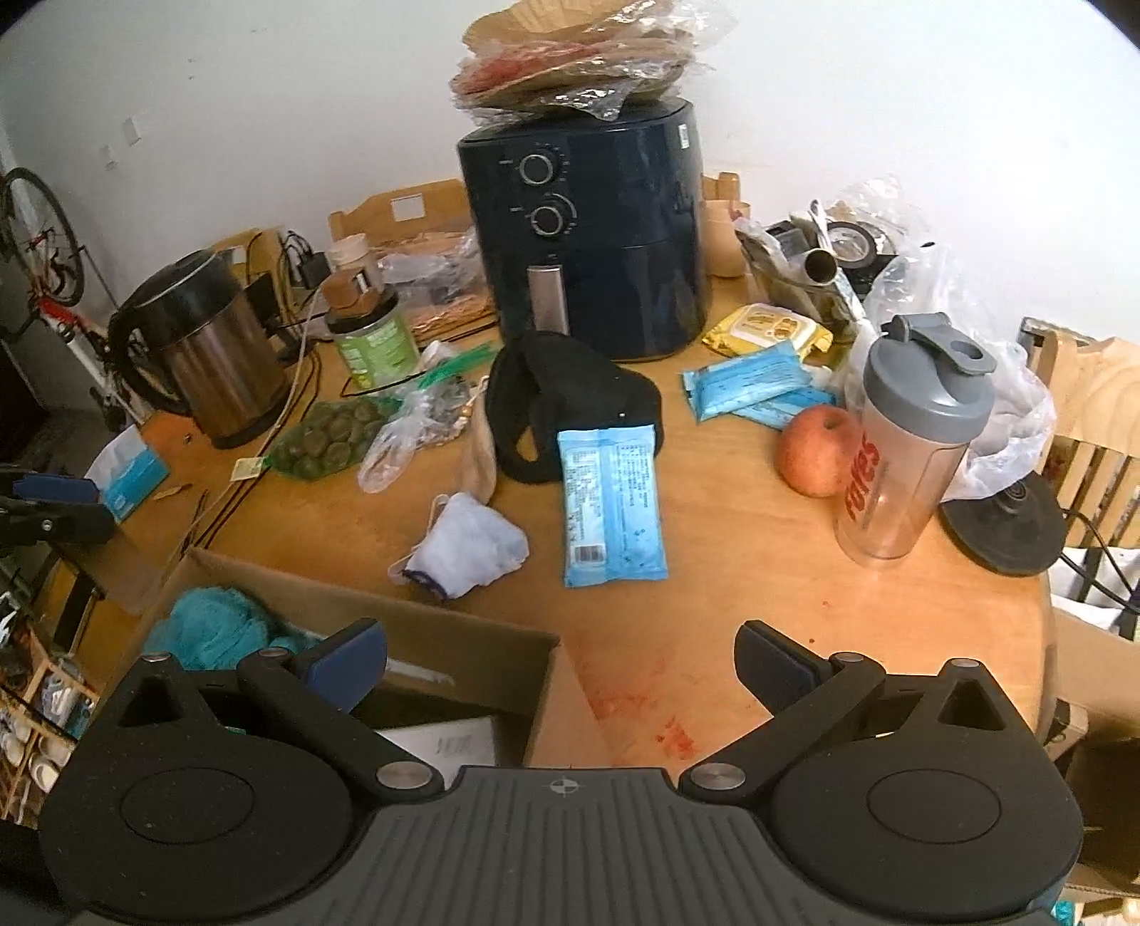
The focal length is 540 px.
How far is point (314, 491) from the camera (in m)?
0.53
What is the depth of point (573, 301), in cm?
51.4
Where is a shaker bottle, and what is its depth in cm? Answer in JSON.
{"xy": [928, 387], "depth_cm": 24.3}
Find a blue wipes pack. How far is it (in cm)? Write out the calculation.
Position in the image: (607, 467)
Opposite edges: (606, 429), (616, 579)
Span in pixels = √((616 - 606)² + (579 - 429)²) = 150 px
Physical span ≈ 11.8 cm
Depth = focal length × physical span / span in pixels = 540 × 11.8 / 150 = 42.5 cm
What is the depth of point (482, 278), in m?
0.72
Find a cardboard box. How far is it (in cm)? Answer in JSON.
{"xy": [512, 673], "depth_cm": 22.4}
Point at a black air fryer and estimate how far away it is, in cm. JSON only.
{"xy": [588, 220], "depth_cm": 45.0}
